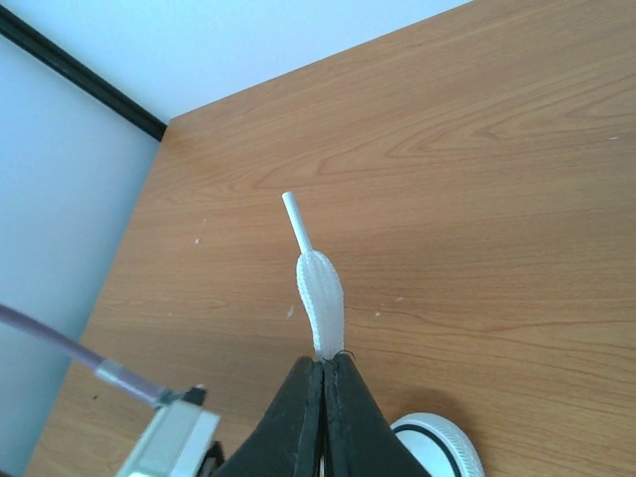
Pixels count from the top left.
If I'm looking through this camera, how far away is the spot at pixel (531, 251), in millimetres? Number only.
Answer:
303
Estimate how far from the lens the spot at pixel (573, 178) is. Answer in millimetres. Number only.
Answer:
308
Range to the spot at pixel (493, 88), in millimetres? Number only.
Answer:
386
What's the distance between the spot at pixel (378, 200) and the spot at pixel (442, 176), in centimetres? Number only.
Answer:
6.9
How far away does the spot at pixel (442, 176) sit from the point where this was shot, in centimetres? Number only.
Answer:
37.7
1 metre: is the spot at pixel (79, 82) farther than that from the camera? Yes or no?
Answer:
no
